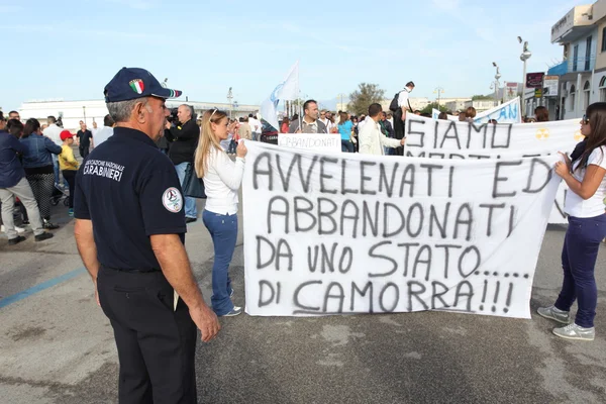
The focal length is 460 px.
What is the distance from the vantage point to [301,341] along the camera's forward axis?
368 cm

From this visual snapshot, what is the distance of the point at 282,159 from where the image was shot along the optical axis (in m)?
4.04

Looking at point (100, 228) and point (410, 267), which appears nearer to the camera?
point (100, 228)

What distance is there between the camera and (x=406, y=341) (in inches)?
143

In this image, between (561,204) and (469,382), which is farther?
(561,204)

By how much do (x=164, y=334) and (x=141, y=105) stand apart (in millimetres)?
990

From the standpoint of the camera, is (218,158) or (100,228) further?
(218,158)

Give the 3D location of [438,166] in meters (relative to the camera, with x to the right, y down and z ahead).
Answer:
(1.16, -0.31, 3.96)

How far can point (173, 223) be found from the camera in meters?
1.89

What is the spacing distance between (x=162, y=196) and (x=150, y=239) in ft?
0.62

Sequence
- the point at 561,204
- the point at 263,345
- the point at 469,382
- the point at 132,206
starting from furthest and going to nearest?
the point at 561,204 > the point at 263,345 > the point at 469,382 > the point at 132,206

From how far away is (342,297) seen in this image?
13.5 feet

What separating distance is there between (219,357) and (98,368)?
862mm

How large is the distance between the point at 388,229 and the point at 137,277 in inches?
99.6

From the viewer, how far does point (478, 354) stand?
11.3 feet

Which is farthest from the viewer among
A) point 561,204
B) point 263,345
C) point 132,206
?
point 561,204

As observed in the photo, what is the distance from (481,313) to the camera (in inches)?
161

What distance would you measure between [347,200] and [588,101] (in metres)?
41.6

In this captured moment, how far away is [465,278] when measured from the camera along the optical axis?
4.07 meters

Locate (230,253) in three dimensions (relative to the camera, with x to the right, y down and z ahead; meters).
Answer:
(-0.63, 0.45, 4.05)

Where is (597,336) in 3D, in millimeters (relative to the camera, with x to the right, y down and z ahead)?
(2334, 1069, 3676)

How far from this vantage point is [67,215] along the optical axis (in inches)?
360

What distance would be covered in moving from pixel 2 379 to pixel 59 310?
1.21m
